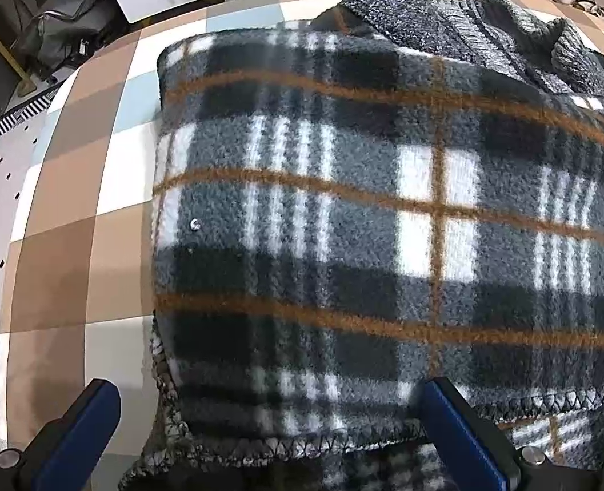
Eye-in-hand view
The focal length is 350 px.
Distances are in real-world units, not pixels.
The estimated distance from the spot at 89,304 to the spot at 111,348 is 1.0 in.
The spot at 307,193 appears at a camera distance of 4.1 in.
The distance between the camera and the spot at 250,145 comes out to 4.2 in.
The 3D distance between the spot at 494,188 and the spot at 307,193 comes to 2.5 in.
In the depth comparison of the spot at 494,188 and the spot at 89,304, the closer one is the spot at 494,188.
The distance from the camera to the spot at 111,348 is 5.0 in.
The real-world distance between the spot at 262,222 and the spot at 250,145 is approximately 1.0 in.
